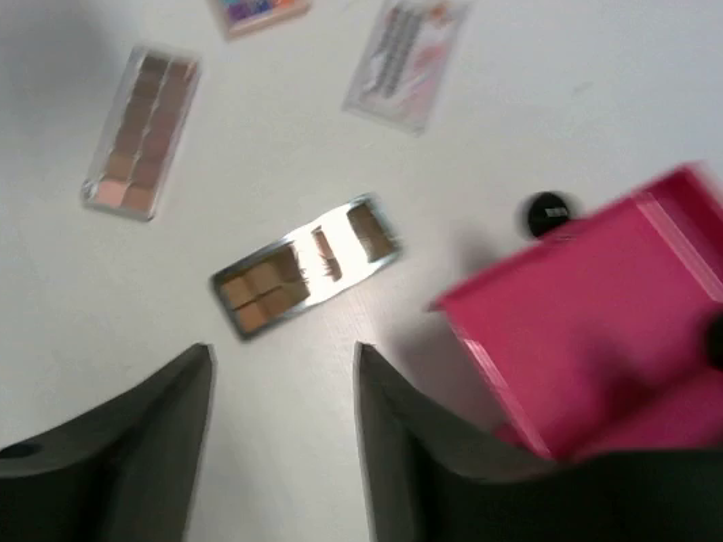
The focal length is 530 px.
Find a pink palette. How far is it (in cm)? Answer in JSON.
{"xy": [143, 130], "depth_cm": 39.1}
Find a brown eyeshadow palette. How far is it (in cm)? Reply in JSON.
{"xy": [303, 266], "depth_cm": 37.6}
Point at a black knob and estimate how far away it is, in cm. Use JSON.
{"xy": [543, 213], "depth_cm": 29.4}
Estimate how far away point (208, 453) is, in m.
0.35
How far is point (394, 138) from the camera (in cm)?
40.0
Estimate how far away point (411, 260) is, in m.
0.38
